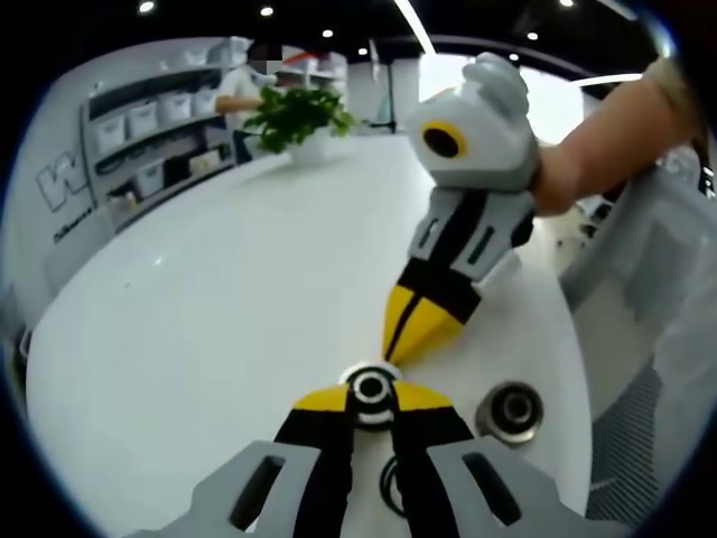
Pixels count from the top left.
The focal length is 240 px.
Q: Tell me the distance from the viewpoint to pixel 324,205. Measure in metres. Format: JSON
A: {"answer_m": 0.397}
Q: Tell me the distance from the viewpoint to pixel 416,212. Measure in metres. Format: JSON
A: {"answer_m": 0.351}
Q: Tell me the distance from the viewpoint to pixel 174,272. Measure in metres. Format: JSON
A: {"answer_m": 0.266}
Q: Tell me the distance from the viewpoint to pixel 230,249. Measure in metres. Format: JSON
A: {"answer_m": 0.302}
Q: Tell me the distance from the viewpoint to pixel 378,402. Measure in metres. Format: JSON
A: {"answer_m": 0.116}
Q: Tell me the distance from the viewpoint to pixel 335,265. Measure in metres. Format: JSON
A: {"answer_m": 0.252}
